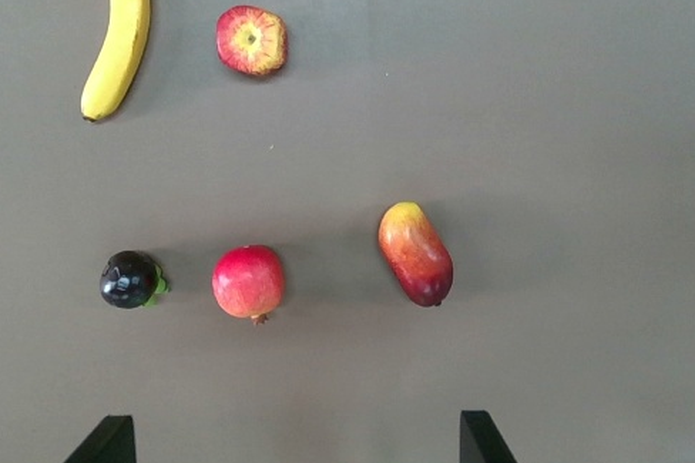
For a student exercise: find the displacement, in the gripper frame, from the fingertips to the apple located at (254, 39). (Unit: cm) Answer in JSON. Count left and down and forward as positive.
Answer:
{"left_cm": 6.9, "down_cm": -20.0, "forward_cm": 38.1}
